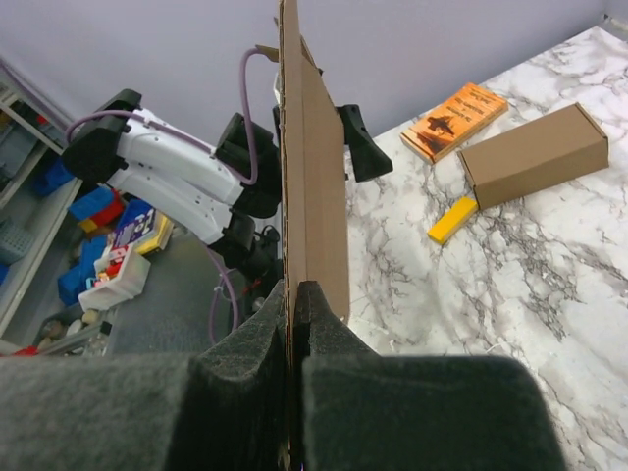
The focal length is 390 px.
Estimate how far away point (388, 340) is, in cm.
56.1
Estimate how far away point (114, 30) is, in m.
0.705
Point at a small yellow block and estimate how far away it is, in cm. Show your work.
Position in the image: (465, 208)
Edge pixels: (434, 239), (473, 200)
Apparent span = √((473 - 434)² + (239 - 200)²) = 55 px
Real span ≈ 8.8 cm
Distance = focal length × real span / apparent span = 390 × 8.8 / 55 = 62.4 cm
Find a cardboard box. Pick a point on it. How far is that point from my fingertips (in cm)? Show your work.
Where the fingertips would meet: at (298, 284), depth ≈ 14.9 cm
Cardboard box: at (561, 146), depth ≈ 54.2 cm
Forward = object depth - fingertip depth = 54.2 - 14.9 = 39.3 cm
Right of the fingertips ≈ 35.6 cm
Down from the fingertips ≈ -14.7 cm
Distance = √(forward² + right² + down²) = √(39.3² + 35.6² + (-14.7)²) = 55.0 cm
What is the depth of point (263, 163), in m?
0.537
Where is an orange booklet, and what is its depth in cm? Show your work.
Position in the image: (474, 107)
Edge pixels: (413, 150), (492, 93)
Apparent span = √((492 - 413)² + (150 - 93)²) = 97 px
Real span ≈ 17.9 cm
Distance = focal length × real span / apparent span = 390 × 17.9 / 97 = 72.0 cm
